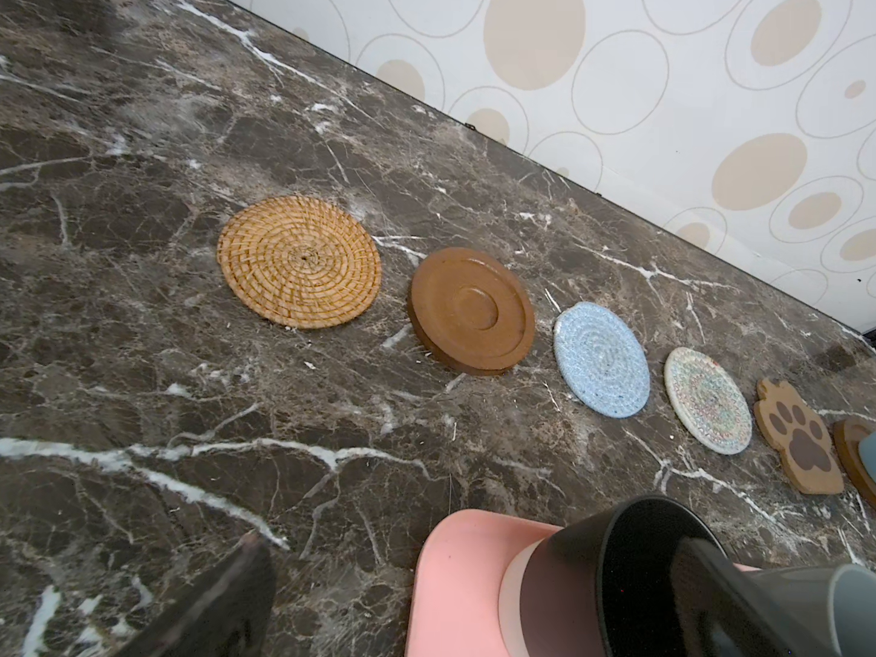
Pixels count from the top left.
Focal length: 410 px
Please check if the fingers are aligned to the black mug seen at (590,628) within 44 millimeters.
No.
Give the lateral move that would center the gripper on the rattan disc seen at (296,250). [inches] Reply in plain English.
I need to move sideways to line up with the rattan disc seen at (296,250), and the move is 4.9 inches to the left.
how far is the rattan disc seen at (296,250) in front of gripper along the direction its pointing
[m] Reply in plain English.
To be level with the rattan disc seen at (296,250), the gripper must still advance 0.223 meters.
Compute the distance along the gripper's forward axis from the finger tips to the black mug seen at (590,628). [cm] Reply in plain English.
Ignoring sideways offset, the black mug seen at (590,628) is ahead of the fingertips along the approach axis by 3.1 centimeters.
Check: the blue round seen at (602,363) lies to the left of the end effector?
No.
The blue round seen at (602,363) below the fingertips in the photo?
No.
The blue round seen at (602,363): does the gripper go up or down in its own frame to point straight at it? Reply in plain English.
In the tool frame, pointing straight at the blue round seen at (602,363) requires the gripper to move down.
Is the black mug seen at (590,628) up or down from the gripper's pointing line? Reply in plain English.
For pointing at the black mug seen at (590,628), the required vertical shift in the gripper's own frame is down.
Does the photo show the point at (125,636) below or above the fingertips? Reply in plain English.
In the photo, the point at (125,636) is below the fingertips.
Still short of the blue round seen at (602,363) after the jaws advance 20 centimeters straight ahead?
Yes.
